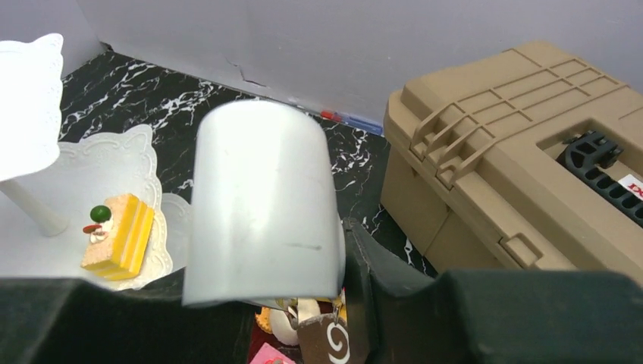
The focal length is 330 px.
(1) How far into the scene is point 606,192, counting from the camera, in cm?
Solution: I'd say 24.4 centimetres.
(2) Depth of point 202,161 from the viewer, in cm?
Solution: Its depth is about 8.8 centimetres.
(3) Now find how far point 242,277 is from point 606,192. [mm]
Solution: Around 287 millimetres, point to point.
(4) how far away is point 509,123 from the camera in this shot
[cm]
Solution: 28.4 centimetres or so.
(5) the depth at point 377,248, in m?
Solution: It's roughly 0.102 metres from the lens.
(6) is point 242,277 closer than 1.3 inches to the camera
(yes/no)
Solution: No.
